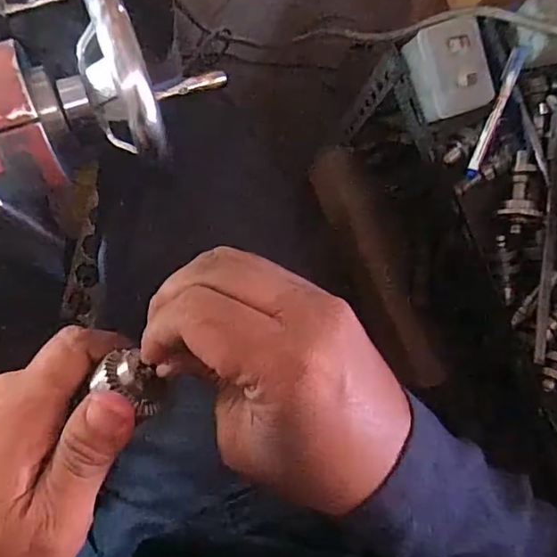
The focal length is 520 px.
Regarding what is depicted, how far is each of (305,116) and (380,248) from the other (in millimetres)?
461

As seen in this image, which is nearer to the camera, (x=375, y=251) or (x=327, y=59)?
(x=375, y=251)

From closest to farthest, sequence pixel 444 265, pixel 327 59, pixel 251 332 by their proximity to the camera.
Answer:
pixel 251 332 < pixel 444 265 < pixel 327 59

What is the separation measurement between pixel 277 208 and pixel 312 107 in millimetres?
227

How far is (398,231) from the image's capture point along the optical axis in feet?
2.570

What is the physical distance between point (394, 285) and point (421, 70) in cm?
32.6

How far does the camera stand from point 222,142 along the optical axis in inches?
45.95

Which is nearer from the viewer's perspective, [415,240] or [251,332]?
[251,332]

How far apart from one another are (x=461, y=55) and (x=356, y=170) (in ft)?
0.838

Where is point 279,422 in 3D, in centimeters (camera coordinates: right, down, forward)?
(0.0, 5.1, 18.3)

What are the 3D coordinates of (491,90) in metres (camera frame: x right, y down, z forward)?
(0.212, -0.187, 0.545)

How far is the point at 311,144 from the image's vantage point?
1142mm

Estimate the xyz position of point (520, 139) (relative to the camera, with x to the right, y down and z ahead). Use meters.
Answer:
(0.260, -0.149, 0.587)

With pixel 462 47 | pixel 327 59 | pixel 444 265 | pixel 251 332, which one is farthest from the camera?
pixel 327 59

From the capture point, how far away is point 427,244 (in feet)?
2.541

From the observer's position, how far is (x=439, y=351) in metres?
0.775

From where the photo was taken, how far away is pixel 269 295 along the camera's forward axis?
0.194m

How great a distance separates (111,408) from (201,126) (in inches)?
40.64

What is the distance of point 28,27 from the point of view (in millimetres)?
453

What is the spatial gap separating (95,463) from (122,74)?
0.606 feet

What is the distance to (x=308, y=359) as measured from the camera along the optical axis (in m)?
0.178

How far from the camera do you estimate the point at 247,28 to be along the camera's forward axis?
1.158m

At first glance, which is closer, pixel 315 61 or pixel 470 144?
pixel 470 144
